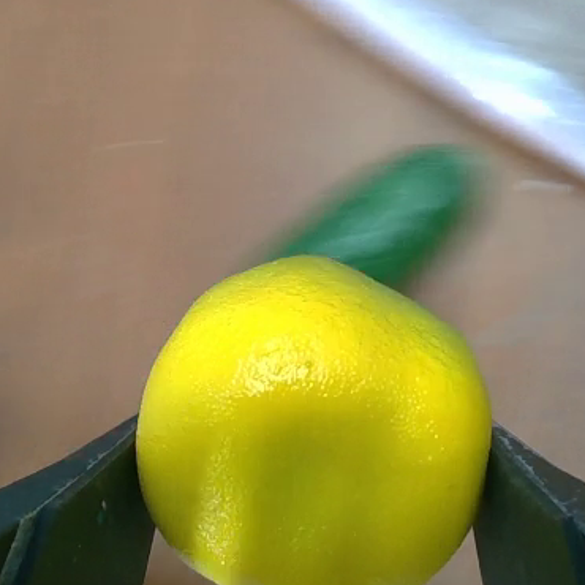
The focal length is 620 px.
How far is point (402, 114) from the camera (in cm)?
25.7
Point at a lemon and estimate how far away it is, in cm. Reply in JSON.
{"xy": [313, 427], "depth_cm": 10.2}
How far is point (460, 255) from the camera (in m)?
0.257
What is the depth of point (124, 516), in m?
0.115
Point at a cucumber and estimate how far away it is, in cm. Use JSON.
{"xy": [388, 218], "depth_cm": 22.9}
